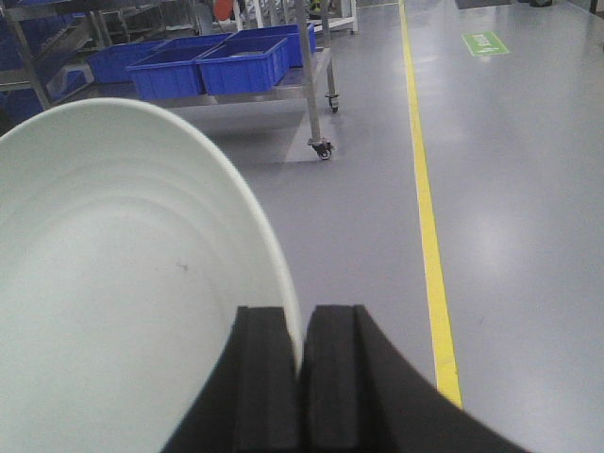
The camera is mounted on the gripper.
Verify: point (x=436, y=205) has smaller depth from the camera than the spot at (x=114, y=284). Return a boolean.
False

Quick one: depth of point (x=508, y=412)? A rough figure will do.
4 ft

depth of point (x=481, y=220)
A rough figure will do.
6 ft

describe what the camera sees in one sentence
A large white, plate-like object and a dark gripper fill the foreground, with a grey floor, a painted line and wheeled metal racks carrying bins behind them.

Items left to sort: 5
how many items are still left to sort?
There are 5 items left to sort.

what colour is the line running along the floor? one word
Yellow

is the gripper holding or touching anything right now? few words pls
A white, round, plate-like object

